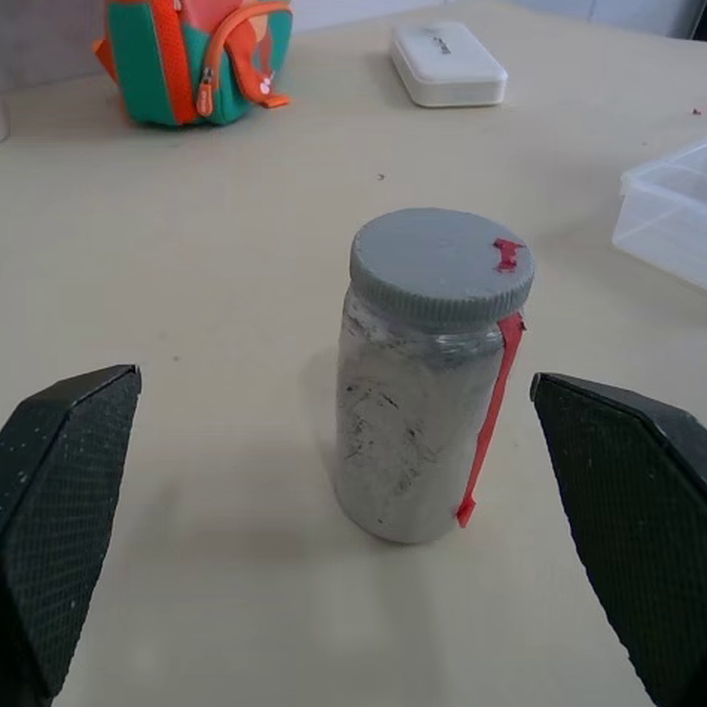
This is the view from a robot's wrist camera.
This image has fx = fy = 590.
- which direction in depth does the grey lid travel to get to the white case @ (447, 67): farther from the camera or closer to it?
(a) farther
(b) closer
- (a)
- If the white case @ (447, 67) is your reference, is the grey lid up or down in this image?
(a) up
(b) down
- (b)
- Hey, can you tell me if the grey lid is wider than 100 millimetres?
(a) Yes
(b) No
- (b)
